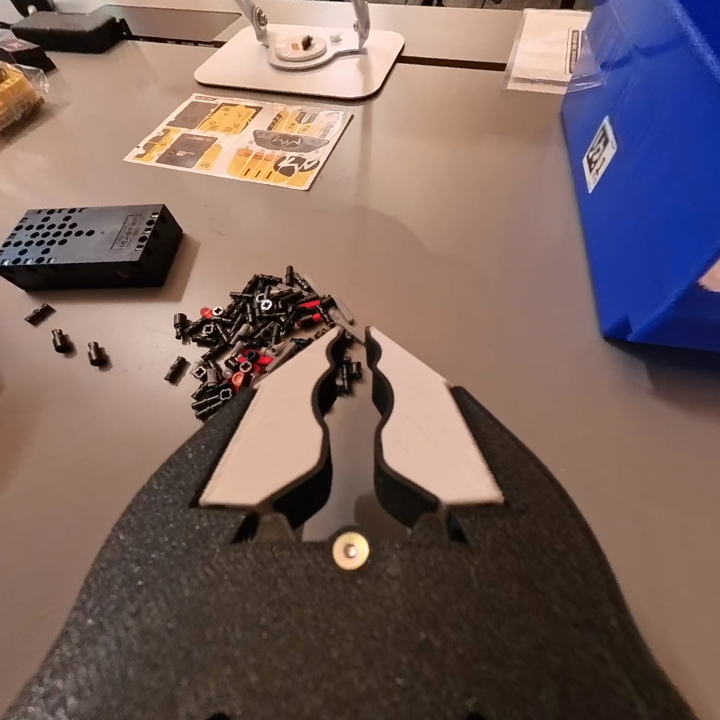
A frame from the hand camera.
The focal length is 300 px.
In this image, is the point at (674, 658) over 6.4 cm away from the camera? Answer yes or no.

yes

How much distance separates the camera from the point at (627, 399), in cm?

16.4 cm

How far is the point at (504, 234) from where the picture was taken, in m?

0.223 m

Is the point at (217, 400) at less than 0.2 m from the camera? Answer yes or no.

yes

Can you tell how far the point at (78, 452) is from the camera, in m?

0.165 m

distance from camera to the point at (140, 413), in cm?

17.3 cm

